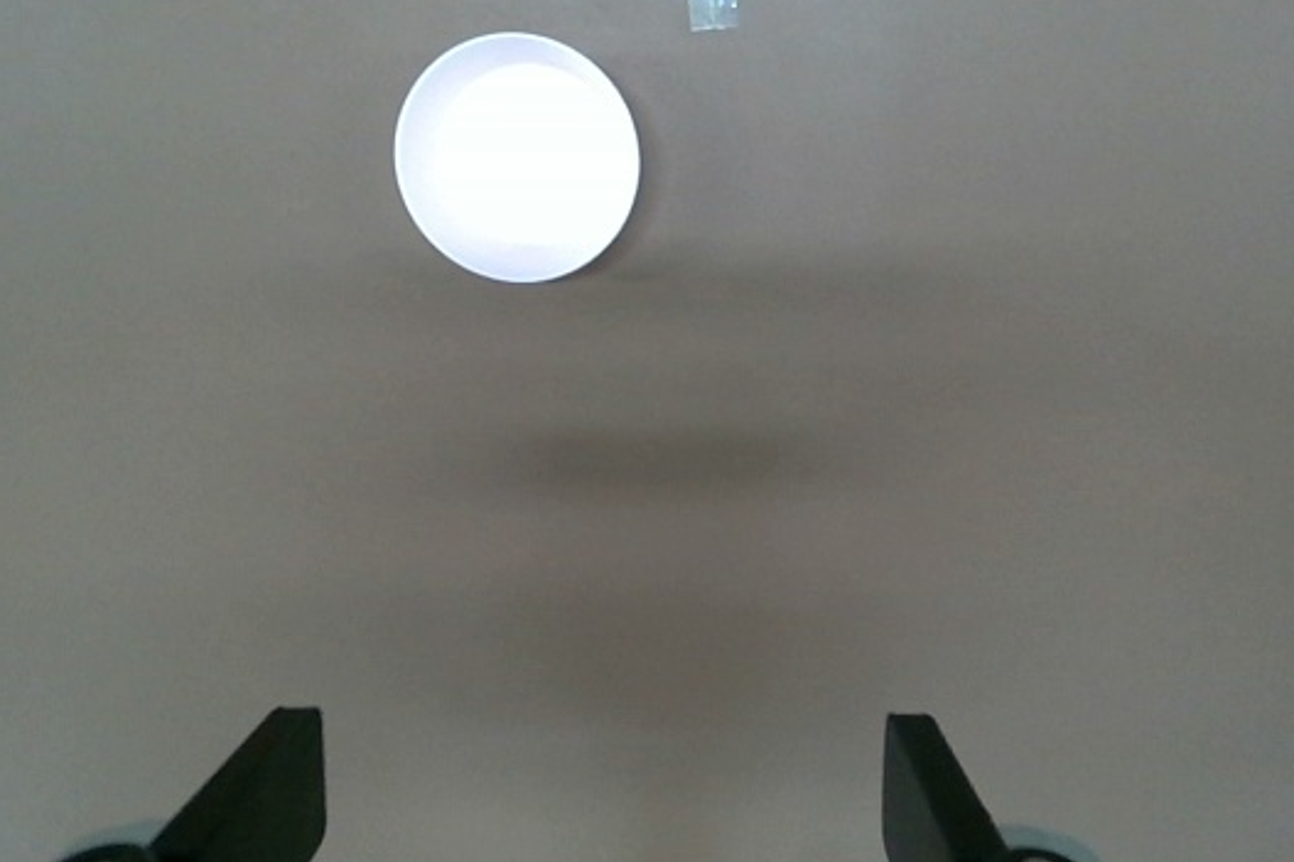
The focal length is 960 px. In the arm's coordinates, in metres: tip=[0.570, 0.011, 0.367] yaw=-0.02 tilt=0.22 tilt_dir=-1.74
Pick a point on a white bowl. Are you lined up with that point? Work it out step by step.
White bowl: pixel (516, 141)
Spot straight below the gripper: (669, 279)
Gap right in the image ≈ -0.078 m
Gap up in the image ≈ 0.074 m
Image right, in the arm's axes = (cos(yaw), sin(yaw)) = (cos(-0.02), sin(-0.02)) = (1.000, -0.020)
Image up, in the arm's axes = (-sin(yaw), cos(yaw)) = (0.020, 1.000)
Move = gap right × image right + gap up × image up = -0.078 × (1.000, -0.020) + 0.074 × (0.020, 1.000) = (-0.077, 0.076) m
New position = tip + move = (0.570, 0.011) + (-0.077, 0.076) = (0.493, 0.087) m
Length of the move = √((-0.077)² + 0.076²) = 0.108 m
Lined up (within 0.02 m)? 0.108 ≥ 0.02, so no
